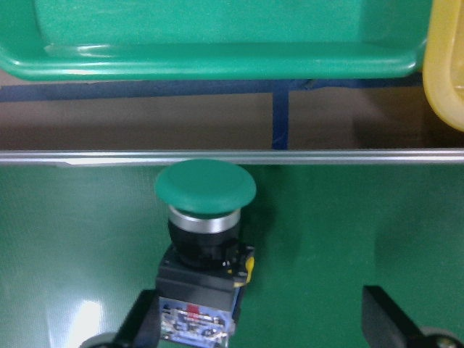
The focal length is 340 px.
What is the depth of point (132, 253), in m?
0.16
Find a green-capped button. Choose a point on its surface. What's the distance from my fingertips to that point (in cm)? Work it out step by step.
Where the fingertips would meet: at (258, 295), depth ≈ 16.0 cm
Green-capped button: at (199, 186), depth ≈ 12.9 cm
Ahead = object depth - fingertip depth = 12.9 - 16.0 = -3.1 cm
Right of the fingertips ≈ -2.5 cm
Down from the fingertips ≈ -5.3 cm
Total distance = √(ahead² + right² + down²) = √((-3.1)² + (-2.5)² + (-5.3)²) = 6.6 cm
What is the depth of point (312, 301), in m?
0.17
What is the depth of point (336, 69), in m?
0.18
